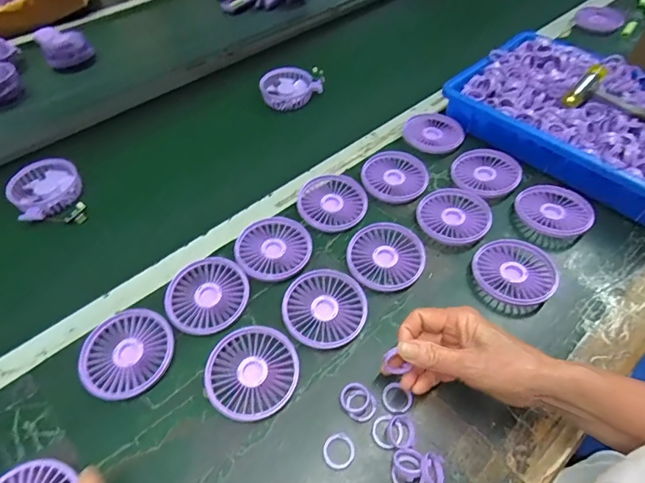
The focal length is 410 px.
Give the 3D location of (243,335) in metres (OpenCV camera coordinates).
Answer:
(-0.081, 0.096, 0.427)

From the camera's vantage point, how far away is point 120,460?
36.6cm

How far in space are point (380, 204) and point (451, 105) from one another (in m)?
0.21

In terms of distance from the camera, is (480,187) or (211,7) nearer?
(480,187)

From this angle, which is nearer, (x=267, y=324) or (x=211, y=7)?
(x=267, y=324)

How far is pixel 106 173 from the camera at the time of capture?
3.012 ft

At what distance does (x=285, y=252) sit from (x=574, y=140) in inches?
15.51

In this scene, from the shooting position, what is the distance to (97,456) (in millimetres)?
372

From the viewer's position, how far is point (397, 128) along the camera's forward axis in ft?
2.10

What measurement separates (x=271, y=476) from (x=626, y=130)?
0.57 metres

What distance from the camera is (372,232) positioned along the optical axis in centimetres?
50.3

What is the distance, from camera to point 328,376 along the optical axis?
41.4 centimetres

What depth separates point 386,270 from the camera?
1.556ft

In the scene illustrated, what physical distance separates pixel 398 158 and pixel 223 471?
433 millimetres

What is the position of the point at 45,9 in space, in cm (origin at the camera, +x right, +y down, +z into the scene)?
(-62.0, -51.8, 92.7)

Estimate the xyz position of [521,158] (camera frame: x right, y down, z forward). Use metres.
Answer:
(0.275, -0.115, 0.572)

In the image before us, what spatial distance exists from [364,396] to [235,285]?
0.18 metres

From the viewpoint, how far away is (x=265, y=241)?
501mm

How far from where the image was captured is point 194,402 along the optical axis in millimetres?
399

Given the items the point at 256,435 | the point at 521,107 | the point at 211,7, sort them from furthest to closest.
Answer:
1. the point at 211,7
2. the point at 521,107
3. the point at 256,435

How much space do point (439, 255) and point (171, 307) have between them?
0.31 meters

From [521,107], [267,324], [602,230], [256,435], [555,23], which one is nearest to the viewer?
[256,435]

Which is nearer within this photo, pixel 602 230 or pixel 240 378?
pixel 240 378
